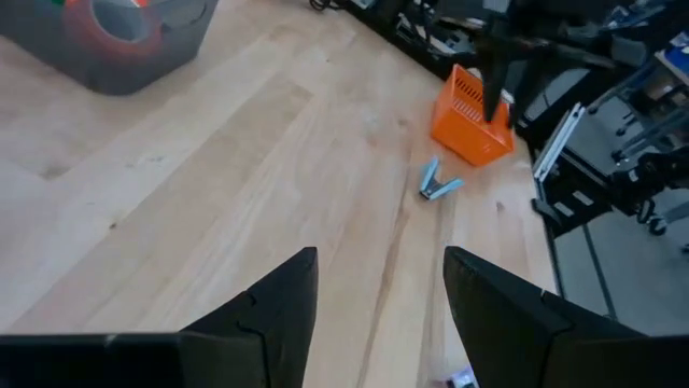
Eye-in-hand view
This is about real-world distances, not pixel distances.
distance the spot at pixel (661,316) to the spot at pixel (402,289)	304.1 centimetres.
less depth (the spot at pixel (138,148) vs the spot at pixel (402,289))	The spot at pixel (138,148).
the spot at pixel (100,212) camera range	21.6 centimetres.
